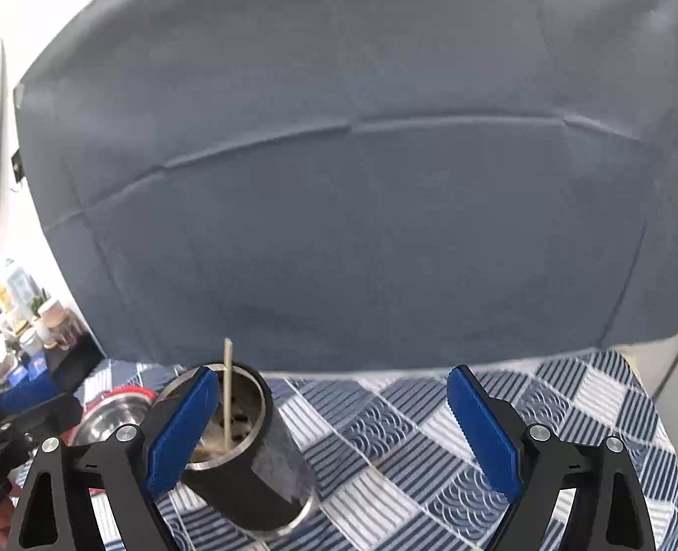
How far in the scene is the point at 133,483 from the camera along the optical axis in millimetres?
45

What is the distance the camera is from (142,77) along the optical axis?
0.234m

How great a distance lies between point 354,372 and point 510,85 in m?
0.386

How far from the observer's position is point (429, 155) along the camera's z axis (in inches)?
9.91

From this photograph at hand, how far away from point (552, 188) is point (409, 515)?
35.2 cm

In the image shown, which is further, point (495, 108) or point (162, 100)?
point (162, 100)

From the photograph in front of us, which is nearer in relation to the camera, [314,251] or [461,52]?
[461,52]

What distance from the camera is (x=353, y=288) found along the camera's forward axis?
33.1 cm

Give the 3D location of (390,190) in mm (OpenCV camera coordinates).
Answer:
(48, -79, 273)

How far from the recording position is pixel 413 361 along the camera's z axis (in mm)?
379

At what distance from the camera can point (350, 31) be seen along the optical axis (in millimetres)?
205

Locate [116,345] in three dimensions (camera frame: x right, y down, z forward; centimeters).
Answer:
(-43.4, 13.4, 47.1)

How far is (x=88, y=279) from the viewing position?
39.9cm

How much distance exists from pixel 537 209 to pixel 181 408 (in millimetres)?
325

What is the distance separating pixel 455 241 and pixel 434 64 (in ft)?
0.563

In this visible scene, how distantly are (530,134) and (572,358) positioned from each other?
31.2cm

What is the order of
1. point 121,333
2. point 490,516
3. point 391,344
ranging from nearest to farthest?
1. point 490,516
2. point 391,344
3. point 121,333

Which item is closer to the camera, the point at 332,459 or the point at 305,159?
the point at 305,159

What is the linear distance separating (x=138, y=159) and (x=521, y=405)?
54.5 centimetres

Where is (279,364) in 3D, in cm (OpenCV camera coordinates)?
(-8.4, 12.6, 41.4)

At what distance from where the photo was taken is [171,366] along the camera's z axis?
46.1 centimetres

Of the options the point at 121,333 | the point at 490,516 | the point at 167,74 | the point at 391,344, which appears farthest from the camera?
the point at 121,333

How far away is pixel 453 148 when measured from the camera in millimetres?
244
